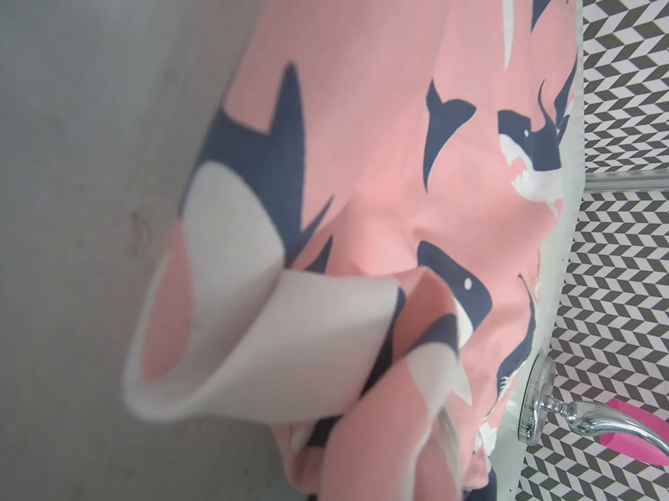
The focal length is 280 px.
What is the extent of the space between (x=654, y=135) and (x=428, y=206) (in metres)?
0.677

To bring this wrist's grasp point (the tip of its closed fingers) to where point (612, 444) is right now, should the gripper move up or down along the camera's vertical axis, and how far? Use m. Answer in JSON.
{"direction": "down", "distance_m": 0.252}

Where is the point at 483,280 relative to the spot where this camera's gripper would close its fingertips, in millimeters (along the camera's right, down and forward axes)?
(72, -40, 45)

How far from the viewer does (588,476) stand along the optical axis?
20.52 inches

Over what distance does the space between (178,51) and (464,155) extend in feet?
0.363

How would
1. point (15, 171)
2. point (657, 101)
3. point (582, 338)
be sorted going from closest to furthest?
point (15, 171), point (657, 101), point (582, 338)

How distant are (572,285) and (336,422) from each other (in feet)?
2.634

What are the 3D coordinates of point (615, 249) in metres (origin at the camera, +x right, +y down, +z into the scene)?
(0.627, -0.002, 0.612)

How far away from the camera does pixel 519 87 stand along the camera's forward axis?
149 millimetres

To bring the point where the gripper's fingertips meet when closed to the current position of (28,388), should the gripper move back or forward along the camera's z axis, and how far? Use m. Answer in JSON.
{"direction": "back", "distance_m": 0.043}

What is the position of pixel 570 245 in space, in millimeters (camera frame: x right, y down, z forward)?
(549, -10, 642)

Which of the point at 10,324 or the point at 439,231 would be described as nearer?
the point at 10,324

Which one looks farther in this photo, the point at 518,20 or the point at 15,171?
the point at 518,20

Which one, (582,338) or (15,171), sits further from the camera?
(582,338)

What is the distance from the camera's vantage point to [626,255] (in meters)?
0.598

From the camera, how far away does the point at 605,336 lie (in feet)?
1.914

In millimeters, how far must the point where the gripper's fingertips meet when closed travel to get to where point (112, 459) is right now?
61

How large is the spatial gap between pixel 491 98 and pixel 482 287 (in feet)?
0.273

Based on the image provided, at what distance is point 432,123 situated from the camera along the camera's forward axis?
0.105 meters

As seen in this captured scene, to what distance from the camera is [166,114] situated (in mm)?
55

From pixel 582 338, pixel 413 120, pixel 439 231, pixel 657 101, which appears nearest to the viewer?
pixel 413 120

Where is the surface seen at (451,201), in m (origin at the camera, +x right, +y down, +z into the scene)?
(0.051, -0.020, 0.123)

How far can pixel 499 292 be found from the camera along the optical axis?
153mm

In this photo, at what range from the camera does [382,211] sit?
0.093 m

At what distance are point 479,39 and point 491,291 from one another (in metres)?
0.108

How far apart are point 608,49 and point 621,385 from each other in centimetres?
57.9

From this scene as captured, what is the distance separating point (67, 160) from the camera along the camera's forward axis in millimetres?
50
